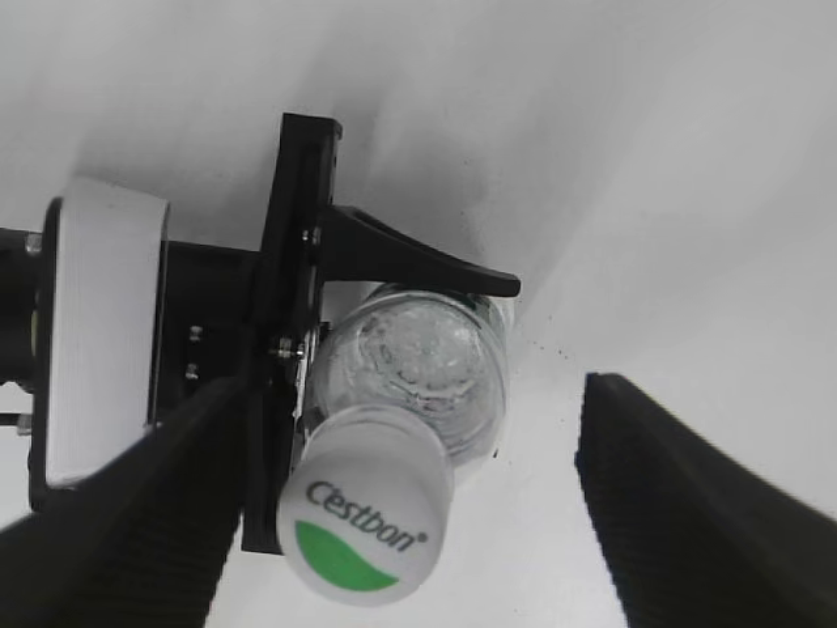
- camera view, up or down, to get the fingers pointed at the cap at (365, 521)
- down
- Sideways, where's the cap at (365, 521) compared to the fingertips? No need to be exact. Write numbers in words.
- left by one centimetre
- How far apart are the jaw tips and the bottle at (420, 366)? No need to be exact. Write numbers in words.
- six centimetres
